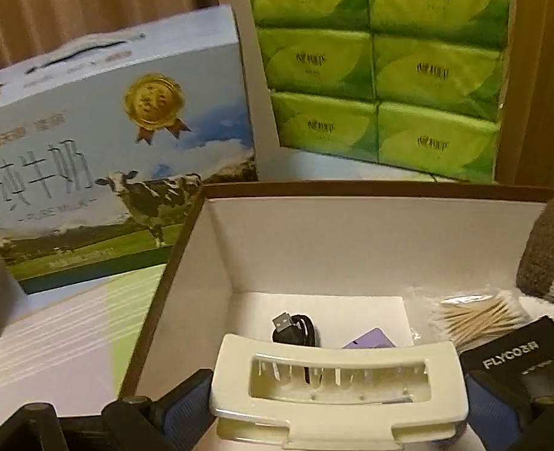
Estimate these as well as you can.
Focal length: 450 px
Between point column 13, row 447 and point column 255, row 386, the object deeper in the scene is point column 255, row 386.
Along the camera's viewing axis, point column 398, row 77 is 427mm out.
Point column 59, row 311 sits 405mm from the camera.
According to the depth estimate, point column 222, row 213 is 333mm from the camera.
